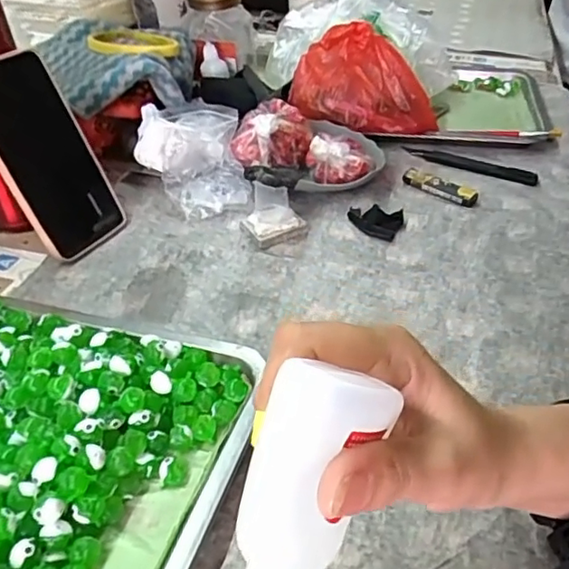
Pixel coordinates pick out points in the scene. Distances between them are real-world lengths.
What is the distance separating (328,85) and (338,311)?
291 millimetres

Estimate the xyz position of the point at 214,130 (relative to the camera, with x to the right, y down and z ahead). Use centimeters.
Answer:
(-6.7, -15.2, 58.3)

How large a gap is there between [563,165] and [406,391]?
50.8 cm

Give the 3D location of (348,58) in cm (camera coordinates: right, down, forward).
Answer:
(7.0, -24.2, 61.4)

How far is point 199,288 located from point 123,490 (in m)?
0.186

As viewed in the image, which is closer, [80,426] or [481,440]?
[481,440]

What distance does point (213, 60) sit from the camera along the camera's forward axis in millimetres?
688

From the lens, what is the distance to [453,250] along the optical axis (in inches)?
19.85

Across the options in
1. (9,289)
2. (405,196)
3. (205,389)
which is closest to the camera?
(205,389)

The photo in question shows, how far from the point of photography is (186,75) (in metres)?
0.662

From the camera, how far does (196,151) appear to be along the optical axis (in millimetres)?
573

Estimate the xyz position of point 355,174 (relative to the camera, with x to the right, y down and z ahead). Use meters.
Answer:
(0.072, -0.110, 0.573)

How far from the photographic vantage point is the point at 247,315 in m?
0.462

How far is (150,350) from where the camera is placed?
39.4 centimetres

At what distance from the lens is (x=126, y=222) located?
0.562 metres

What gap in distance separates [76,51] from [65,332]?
38.8cm

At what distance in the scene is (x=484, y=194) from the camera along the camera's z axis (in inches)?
22.16

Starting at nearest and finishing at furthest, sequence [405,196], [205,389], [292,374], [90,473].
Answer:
[292,374] < [90,473] < [205,389] < [405,196]

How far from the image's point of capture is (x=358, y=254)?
1.678 ft

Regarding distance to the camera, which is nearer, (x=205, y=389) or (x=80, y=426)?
(x=80, y=426)

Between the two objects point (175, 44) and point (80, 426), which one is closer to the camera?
point (80, 426)

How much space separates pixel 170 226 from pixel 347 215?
0.166 meters

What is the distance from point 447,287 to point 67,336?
0.286 meters
